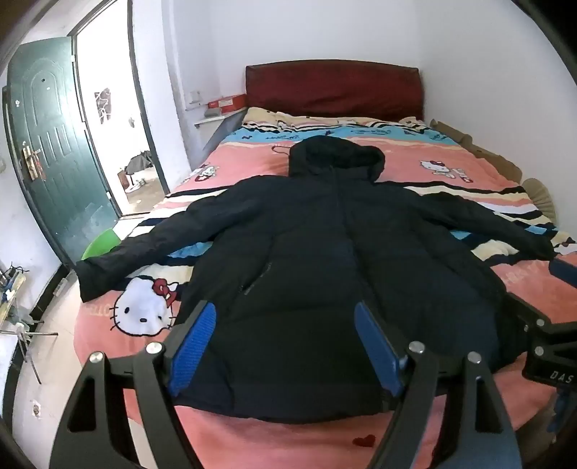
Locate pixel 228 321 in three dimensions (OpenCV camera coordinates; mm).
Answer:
(-82, 113, 297)

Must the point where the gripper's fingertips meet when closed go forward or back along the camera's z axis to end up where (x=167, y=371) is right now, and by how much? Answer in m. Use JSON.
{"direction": "back", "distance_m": 0.071}

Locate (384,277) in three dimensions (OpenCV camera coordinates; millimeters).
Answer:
(155, 54, 322)

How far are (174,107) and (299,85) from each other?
94.3cm

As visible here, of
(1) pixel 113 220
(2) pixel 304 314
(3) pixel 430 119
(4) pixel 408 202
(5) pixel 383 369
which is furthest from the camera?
(1) pixel 113 220

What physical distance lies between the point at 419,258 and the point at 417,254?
0.01 m

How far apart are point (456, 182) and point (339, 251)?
26.64 inches

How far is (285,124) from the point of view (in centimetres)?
138.5

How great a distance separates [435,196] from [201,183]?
0.75 m

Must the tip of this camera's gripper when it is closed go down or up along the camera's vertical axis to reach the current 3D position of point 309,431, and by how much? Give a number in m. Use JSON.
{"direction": "down", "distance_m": 0.189}

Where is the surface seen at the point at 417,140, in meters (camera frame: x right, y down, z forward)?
(0.779, -0.606, 1.043)

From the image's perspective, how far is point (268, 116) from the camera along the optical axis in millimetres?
1463

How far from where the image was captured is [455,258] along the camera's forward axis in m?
0.33

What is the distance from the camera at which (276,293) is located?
1.032 ft

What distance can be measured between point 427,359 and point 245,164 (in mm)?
876

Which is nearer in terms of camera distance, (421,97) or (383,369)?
(383,369)

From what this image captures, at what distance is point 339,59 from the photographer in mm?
1280

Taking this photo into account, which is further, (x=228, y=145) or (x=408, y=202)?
(x=228, y=145)

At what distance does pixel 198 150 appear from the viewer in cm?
135.8

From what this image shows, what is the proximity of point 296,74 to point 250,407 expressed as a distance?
189.6 centimetres

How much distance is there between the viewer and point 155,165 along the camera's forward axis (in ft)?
4.31

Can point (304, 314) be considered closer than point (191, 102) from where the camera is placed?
Yes

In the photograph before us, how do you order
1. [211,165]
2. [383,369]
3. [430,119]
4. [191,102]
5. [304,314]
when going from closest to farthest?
[383,369] < [304,314] < [211,165] < [191,102] < [430,119]

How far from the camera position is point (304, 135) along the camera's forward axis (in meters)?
1.18

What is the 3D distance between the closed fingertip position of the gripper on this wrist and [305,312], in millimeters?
168

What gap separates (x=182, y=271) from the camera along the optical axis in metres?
0.40

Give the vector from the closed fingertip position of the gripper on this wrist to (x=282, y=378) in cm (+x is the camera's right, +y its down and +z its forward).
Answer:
(-0.3, 12.4, 9.5)
